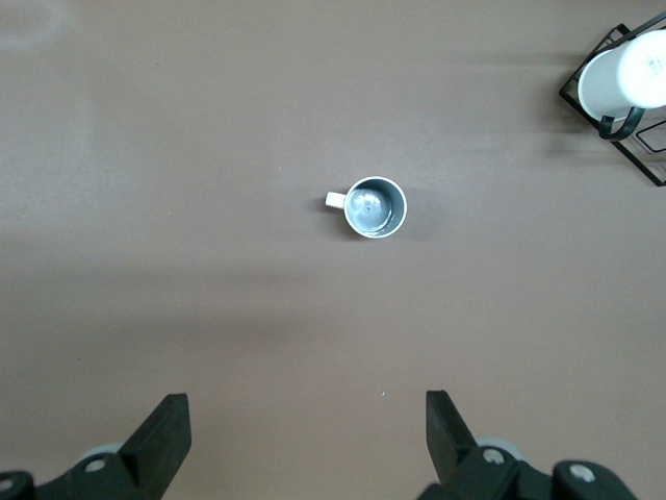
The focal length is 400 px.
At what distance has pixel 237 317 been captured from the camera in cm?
64.0

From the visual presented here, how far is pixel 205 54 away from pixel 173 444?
60.6 cm

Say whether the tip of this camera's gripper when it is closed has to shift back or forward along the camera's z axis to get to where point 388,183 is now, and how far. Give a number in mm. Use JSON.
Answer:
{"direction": "forward", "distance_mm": 390}

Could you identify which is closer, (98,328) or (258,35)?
(258,35)

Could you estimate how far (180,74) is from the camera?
60.3 cm

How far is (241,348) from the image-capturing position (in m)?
0.644

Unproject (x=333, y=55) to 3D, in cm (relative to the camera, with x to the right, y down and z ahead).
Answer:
(-0.3, -29.5, 60.3)

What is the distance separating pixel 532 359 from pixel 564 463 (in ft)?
2.048

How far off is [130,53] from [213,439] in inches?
24.34

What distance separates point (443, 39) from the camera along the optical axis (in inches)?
23.71

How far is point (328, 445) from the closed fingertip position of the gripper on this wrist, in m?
0.561

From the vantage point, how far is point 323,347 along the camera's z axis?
2.118ft

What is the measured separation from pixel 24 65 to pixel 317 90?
1.447ft

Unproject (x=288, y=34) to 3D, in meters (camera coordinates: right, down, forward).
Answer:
(-0.070, -0.325, 0.600)

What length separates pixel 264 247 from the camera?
0.630 m

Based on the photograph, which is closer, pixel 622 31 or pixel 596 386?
pixel 622 31

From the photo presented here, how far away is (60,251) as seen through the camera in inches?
24.65

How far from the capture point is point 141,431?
4.76 inches

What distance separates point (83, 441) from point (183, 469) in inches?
6.68

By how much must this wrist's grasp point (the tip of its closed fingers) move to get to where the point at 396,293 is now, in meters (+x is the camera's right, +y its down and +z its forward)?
(0.108, 0.006, 0.475)

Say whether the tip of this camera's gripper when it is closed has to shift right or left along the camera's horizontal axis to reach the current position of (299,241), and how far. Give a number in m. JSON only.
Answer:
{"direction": "left", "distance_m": 0.046}

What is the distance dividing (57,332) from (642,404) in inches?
37.86

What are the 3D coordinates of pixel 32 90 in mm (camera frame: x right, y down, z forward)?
(-457, -244, 603)

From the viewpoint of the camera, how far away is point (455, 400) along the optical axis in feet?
2.154
